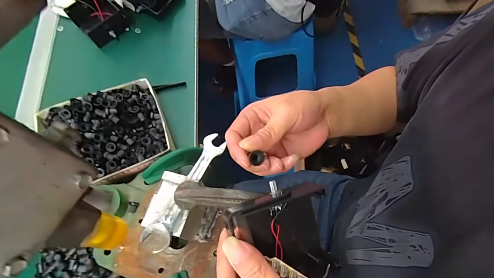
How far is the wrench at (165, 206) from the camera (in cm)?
32.5
